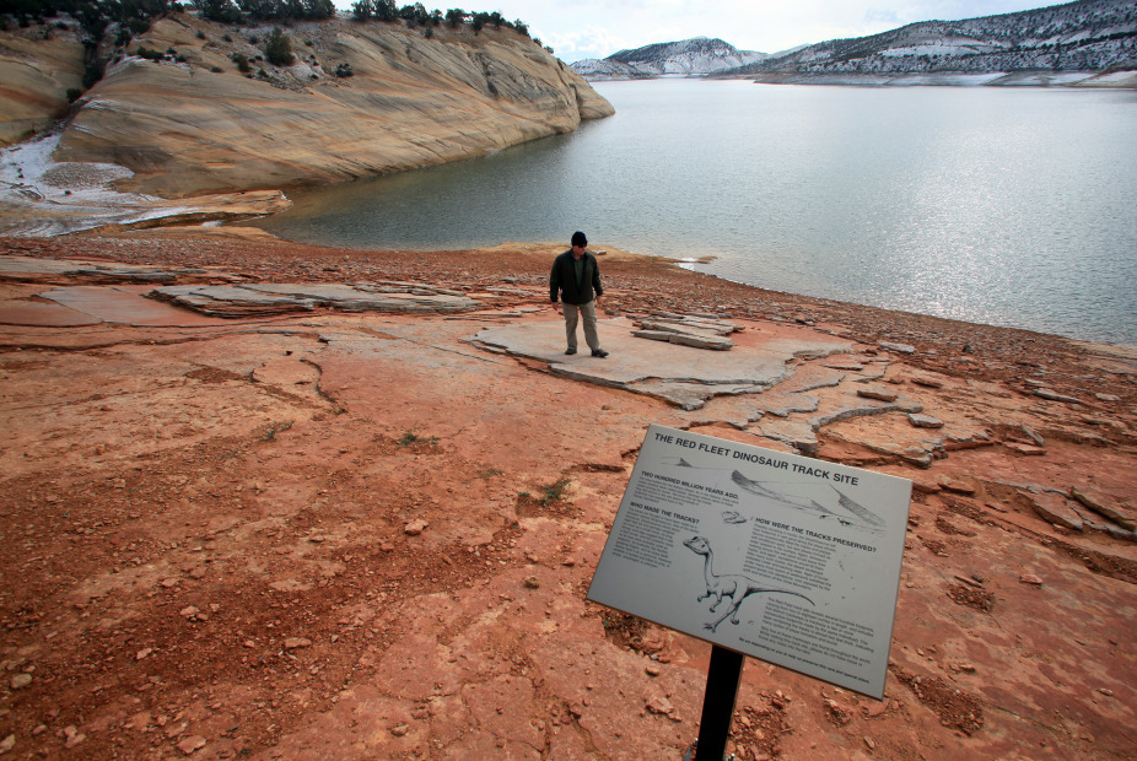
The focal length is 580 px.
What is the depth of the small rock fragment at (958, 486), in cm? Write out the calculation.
Edge pixels: (938, 481), (975, 490)
Actual size ≈ 36.7 cm
Size in pixels = √((975 − 938)² + (490 − 481)²) = 38 px
Depth = focal length × actual size ÷ size in pixels = 580 × 36.7 ÷ 38 = 560.2 cm
